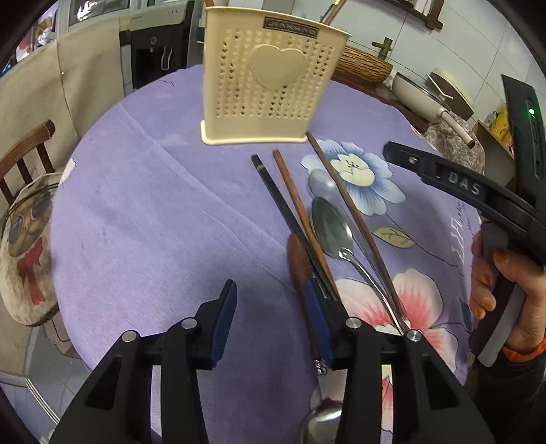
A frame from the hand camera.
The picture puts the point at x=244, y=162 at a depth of 8.2 inches.
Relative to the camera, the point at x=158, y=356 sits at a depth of 2.4 inches.
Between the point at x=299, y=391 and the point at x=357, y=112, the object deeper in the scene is the point at x=357, y=112.
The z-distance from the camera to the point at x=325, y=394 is 4.1 inches.
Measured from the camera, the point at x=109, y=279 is 4.6 inches away.
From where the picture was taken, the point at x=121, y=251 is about 5.1 inches away.
